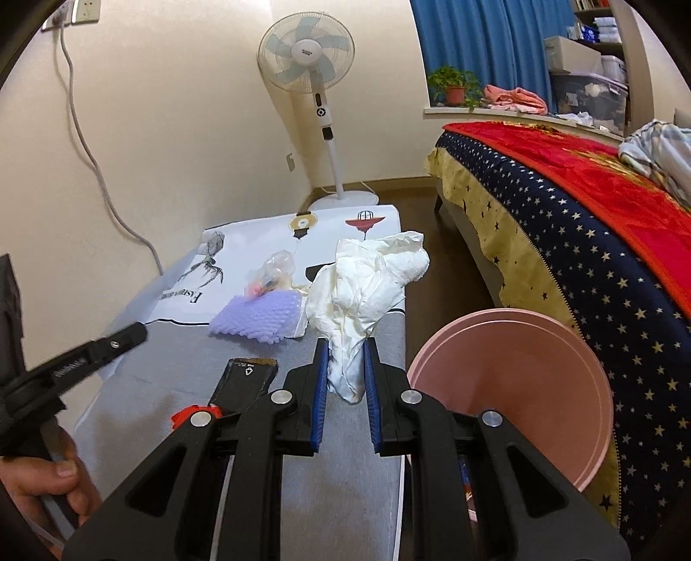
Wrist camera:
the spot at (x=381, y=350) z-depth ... 11 inches.
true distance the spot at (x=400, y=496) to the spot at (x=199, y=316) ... 15 inches.
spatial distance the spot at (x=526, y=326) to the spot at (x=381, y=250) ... 10 inches.
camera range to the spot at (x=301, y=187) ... 55 inches.
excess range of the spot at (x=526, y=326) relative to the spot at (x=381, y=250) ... 5 inches.
